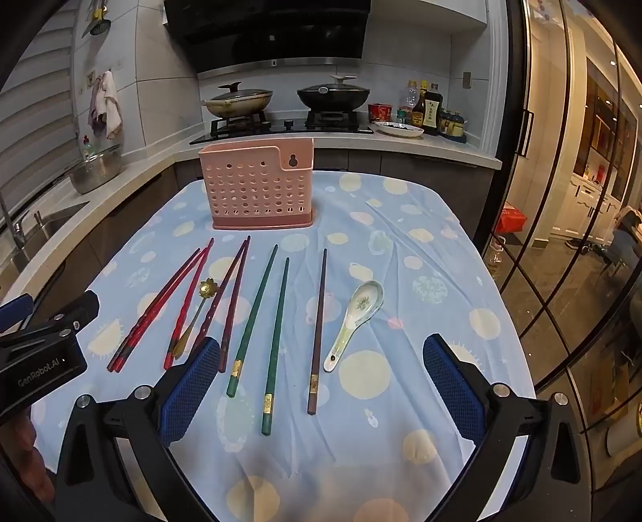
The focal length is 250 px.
does point (355, 155) sit further than 15 inches away from the lens -> yes
Estimate the distance from the camera to point (375, 85). (in inches) -> roughly 42.4 inches
Which is the closer of the two, point (413, 159) or point (453, 345)? -> point (453, 345)
Does point (157, 219) lie farther from the camera than point (198, 109)? -> no
Tell me how far into the scene point (457, 281) sits, measured from the camera. (in inches) -> roughly 13.1 inches
Between point (355, 155) and point (457, 281), what's the distance (inches)? -> roughly 25.8 inches
